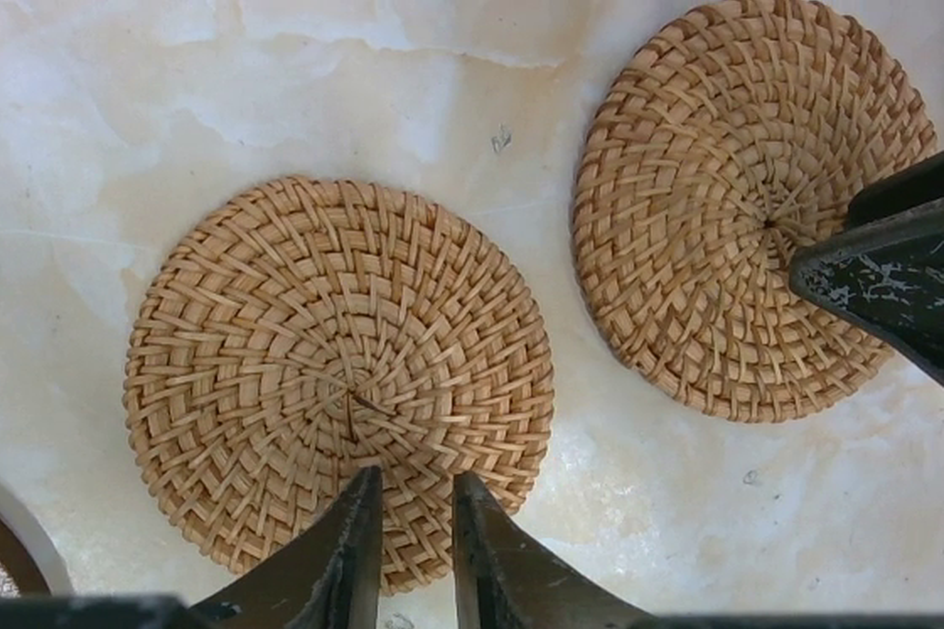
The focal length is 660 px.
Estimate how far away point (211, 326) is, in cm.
14.5
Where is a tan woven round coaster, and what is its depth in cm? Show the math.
Location: (331, 327)
Endpoints: (128, 356), (551, 409)
Size in the image = sqrt((551 - 128)**2 + (409 - 356)**2) = 426 px
Physical size ~ 9.8 cm
Distance from the camera = focal length * physical size / size in the image = 660 * 9.8 / 426 = 15.2 cm
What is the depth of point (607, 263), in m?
0.160
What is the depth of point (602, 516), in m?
0.172
